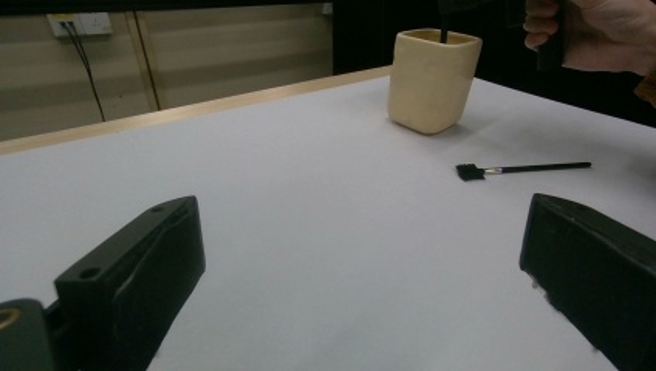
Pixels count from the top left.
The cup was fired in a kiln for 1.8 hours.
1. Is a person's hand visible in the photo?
Yes, part of a person's hand is visible.
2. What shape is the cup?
It is squarish with rounded corners.
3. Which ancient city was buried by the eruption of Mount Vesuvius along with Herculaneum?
Pompeii
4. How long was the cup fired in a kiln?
The cup was fired for 1.8 hours.
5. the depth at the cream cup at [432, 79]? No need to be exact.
38 cm
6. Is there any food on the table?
No, there is no food on the table.
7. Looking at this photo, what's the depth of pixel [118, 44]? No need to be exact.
124 cm
